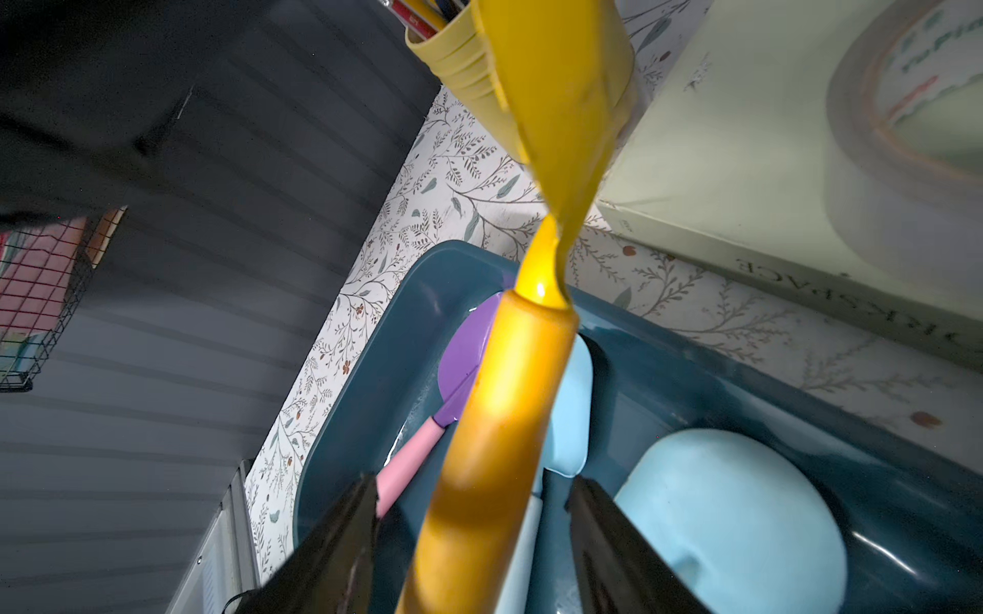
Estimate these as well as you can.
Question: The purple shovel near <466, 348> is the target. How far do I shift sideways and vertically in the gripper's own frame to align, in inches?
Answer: left: 0.4; down: 3.0

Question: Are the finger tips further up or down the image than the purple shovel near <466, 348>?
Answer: down

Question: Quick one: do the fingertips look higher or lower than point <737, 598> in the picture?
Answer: higher

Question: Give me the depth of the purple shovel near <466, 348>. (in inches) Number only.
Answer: 11.6

